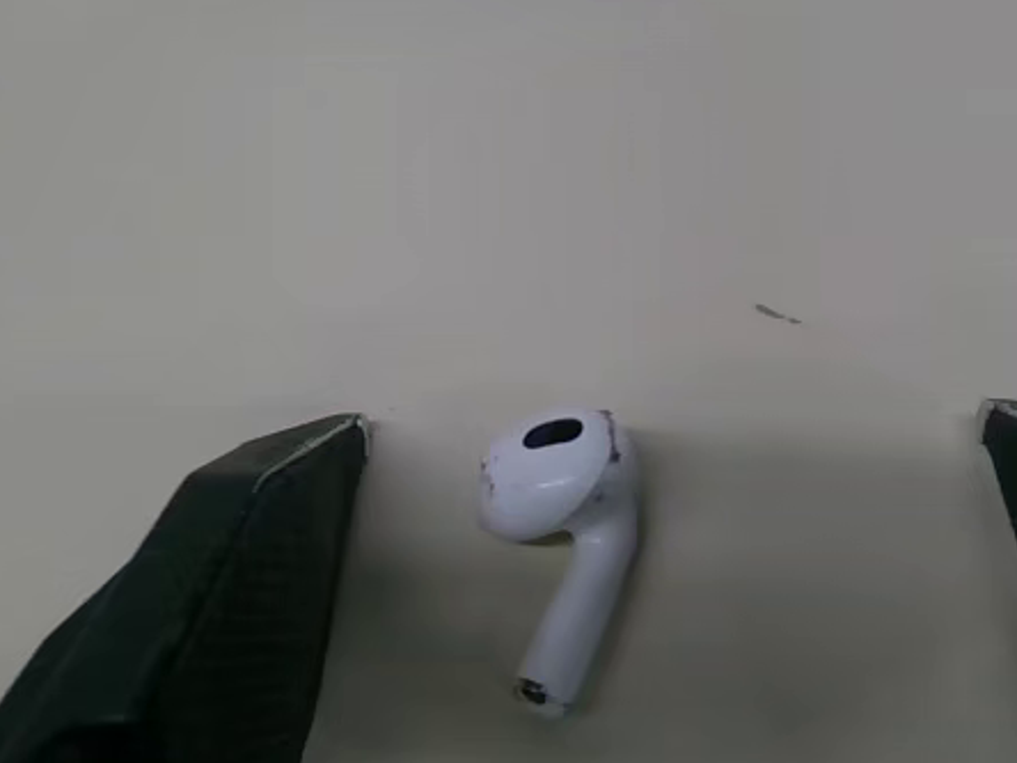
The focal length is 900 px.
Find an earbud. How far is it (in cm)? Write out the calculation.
Position in the image: (562, 473)
Edges: (560, 413), (560, 716)
Size in pixels = 716 - 413 = 303 px
True size ≈ 2.9 cm
Distance from the camera = focal length · true size / size in pixels = 900 · 2.9 / 303 = 8.6 cm
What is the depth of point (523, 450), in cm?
8.8
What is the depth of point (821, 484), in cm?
9.9
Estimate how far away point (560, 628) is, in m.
0.087
